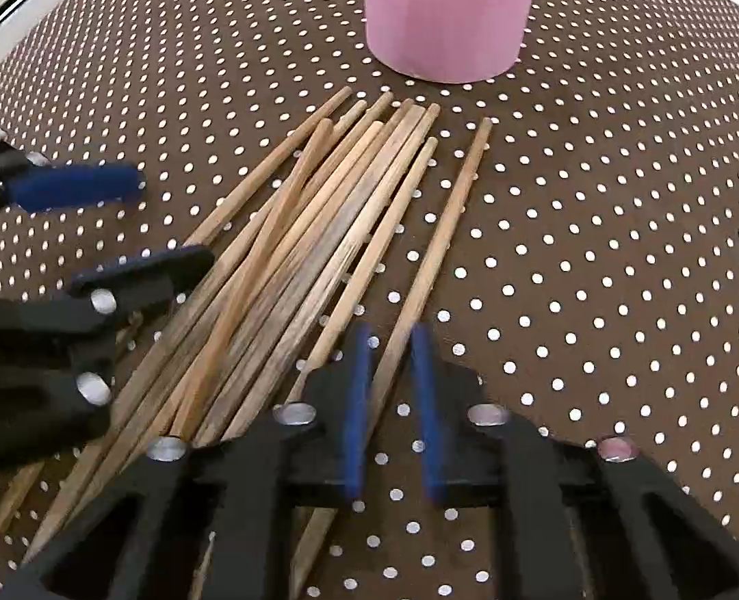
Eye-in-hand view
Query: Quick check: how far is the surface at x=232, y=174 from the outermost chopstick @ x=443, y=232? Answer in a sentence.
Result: The surface at x=232, y=174 and the outermost chopstick @ x=443, y=232 are 8.7 cm apart.
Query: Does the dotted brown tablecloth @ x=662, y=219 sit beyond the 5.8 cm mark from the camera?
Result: yes
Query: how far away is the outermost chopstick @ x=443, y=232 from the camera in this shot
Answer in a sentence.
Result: The photo places the outermost chopstick @ x=443, y=232 at a depth of 14.0 cm.
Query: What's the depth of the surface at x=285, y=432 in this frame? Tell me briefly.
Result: The surface at x=285, y=432 is at a depth of 7.7 cm.
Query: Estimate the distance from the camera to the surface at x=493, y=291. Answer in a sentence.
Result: The camera is separated from the surface at x=493, y=291 by 13.5 cm.
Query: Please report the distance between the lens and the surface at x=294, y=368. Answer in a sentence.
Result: The surface at x=294, y=368 appears at a camera distance of 13.1 cm.
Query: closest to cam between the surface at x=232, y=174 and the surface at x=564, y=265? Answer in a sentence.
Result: Out of the surface at x=232, y=174 and the surface at x=564, y=265, closest to the camera is the surface at x=564, y=265.
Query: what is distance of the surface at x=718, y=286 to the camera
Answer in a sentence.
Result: From the lens, the surface at x=718, y=286 is about 12.7 cm away.
